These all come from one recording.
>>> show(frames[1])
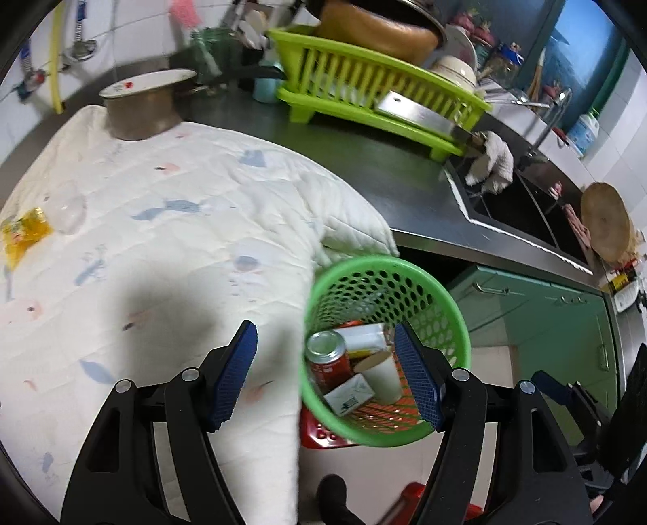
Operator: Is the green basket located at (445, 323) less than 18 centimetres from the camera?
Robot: No
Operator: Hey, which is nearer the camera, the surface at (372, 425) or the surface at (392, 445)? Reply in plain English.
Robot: The nearer one is the surface at (392, 445).
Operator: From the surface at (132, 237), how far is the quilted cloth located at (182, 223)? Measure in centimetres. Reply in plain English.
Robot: It comes to 6.4 centimetres.
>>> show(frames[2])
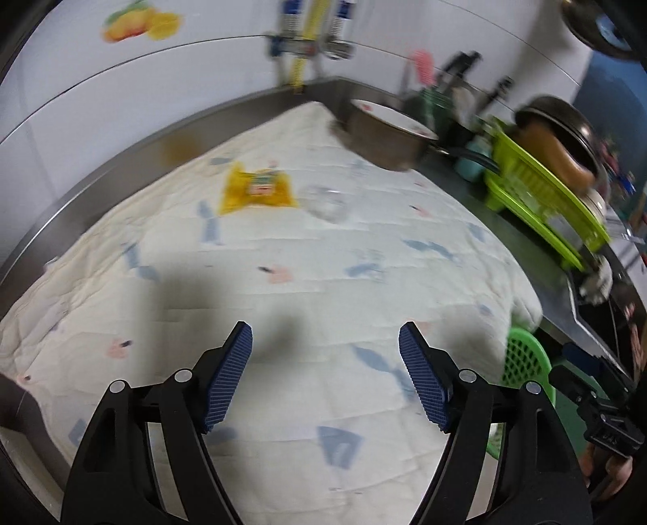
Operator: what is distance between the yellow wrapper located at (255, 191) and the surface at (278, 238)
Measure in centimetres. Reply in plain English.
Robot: Just about 6.5 centimetres.
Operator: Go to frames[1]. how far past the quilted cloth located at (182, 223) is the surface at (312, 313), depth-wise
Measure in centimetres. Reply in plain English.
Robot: The surface at (312, 313) is 8.2 centimetres farther back.
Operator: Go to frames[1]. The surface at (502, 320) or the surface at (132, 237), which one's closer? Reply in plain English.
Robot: That would be the surface at (132, 237).
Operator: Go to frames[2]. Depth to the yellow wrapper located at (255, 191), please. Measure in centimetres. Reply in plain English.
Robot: 29.0 centimetres.
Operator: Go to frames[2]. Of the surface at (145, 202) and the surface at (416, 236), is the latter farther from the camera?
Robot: Yes
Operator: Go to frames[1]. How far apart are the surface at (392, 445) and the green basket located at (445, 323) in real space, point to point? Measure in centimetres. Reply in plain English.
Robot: Roughly 21.2 centimetres.
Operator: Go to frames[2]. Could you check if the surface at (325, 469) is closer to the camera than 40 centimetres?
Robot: Yes
